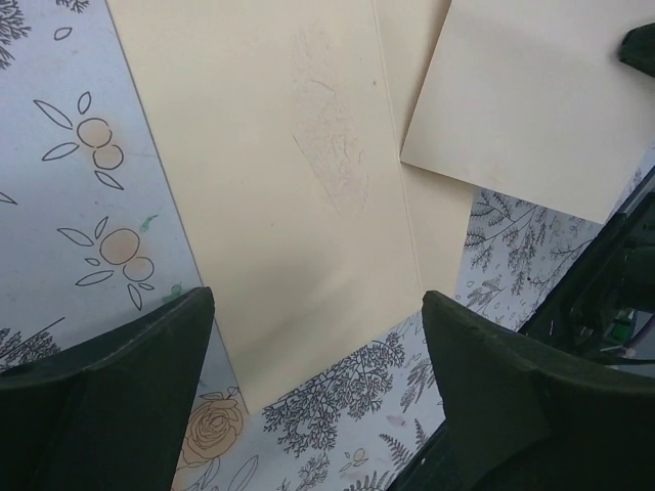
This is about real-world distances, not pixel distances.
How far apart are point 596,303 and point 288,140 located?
0.329 m

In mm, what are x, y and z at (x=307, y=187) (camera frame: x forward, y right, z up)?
(171, -5, 26)

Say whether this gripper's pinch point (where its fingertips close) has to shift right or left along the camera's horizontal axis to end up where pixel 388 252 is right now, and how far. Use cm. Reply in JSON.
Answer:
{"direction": "right", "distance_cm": 3.6}

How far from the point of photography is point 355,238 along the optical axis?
0.622 ft

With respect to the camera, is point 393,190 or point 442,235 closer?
point 393,190

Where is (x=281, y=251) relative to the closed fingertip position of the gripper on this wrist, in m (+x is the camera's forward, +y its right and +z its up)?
(0.019, -0.014, 0.017)

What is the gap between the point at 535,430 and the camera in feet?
0.235

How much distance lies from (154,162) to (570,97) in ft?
0.594

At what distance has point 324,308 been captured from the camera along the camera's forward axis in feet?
0.608

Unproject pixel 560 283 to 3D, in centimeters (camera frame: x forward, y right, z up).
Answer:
(31.9, 19.3, -2.8)

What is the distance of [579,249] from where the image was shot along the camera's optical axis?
326 mm

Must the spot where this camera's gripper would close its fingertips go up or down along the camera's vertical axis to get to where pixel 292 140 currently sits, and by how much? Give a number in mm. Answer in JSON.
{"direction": "up", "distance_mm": 62}

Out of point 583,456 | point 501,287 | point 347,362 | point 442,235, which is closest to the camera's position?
point 583,456

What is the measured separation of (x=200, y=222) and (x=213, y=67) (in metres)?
0.055

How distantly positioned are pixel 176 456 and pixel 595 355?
1.236ft

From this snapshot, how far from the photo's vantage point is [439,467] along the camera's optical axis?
0.262m

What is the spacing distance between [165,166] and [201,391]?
8.7cm

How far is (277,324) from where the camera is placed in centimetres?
17.2

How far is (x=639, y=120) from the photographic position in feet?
0.591

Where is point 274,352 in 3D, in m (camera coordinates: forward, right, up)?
(0.173, -0.019, -0.045)

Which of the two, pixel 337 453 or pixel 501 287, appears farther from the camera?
pixel 501 287

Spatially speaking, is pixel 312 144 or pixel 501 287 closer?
pixel 312 144

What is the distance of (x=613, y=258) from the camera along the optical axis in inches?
13.87

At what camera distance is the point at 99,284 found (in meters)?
0.131

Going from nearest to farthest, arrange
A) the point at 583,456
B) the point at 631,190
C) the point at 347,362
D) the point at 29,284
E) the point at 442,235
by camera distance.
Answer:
the point at 583,456 < the point at 29,284 < the point at 347,362 < the point at 442,235 < the point at 631,190

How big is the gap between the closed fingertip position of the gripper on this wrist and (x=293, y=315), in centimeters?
3.1

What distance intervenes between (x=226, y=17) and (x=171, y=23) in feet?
0.066
